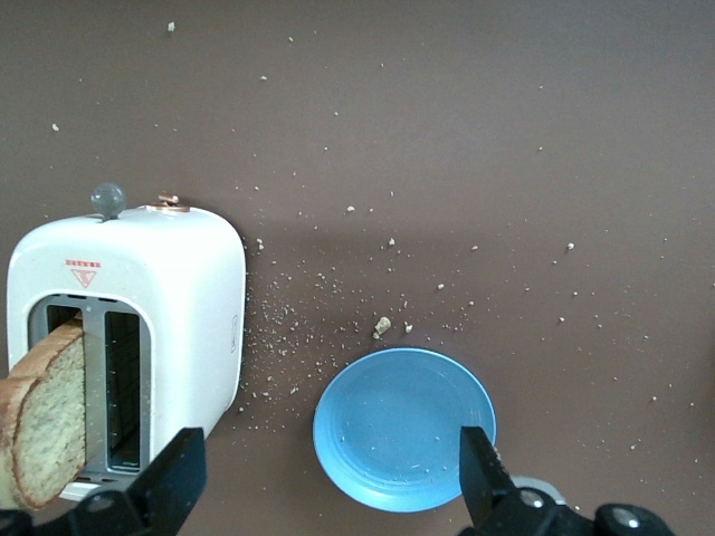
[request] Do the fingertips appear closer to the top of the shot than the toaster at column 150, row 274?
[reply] No.
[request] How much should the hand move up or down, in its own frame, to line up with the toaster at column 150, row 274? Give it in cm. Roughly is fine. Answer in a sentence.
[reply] The TCP, moving up or down in the tool frame to center on the toaster at column 150, row 274, needs to go 5 centimeters up.
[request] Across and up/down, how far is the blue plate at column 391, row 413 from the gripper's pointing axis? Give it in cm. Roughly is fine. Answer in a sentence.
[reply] To center the blue plate at column 391, row 413 on the tool axis, the gripper moves 4 centimeters right and 12 centimeters down.
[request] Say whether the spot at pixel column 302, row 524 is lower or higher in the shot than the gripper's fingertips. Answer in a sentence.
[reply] In the shot, the spot at pixel column 302, row 524 appears lower than the gripper's fingertips.
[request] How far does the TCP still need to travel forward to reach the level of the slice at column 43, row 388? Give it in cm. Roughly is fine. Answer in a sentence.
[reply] Looking down the gripper's axis, the fingertips are behind the slice at column 43, row 388 by 10 centimeters.
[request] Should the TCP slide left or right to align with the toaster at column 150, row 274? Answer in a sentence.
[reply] To reach the toaster at column 150, row 274, the hand has to go left.
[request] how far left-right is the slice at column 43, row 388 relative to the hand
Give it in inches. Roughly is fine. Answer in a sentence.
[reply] The left-right offset of the slice at column 43, row 388 with respect to the end effector is 7 inches left.
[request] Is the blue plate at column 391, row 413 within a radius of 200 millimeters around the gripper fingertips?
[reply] no
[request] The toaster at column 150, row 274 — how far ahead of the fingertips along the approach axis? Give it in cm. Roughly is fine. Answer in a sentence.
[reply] The along-axis distance from the fingertips to the toaster at column 150, row 274 works out to 13 centimeters.
